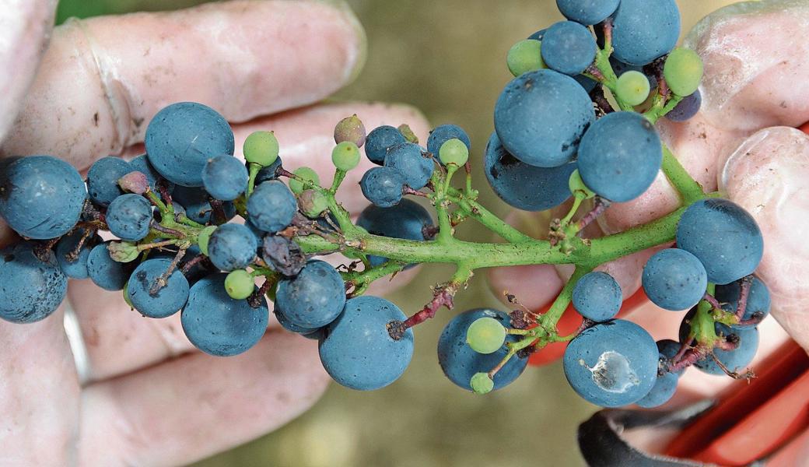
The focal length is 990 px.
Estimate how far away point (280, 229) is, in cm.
14.7
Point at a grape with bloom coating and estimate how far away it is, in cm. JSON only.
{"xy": [683, 71], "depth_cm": 15.3}
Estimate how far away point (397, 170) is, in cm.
16.1
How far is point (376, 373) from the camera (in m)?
0.156
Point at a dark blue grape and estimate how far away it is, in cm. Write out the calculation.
Pixel: (543, 117)
Edges: (506, 148), (581, 86)
Span in pixels = √((581 - 506)² + (148 - 86)²) = 97 px
Actual span ≈ 1.5 cm
Depth = focal length × actual span / span in pixels = 990 × 1.5 / 97 = 15.3 cm
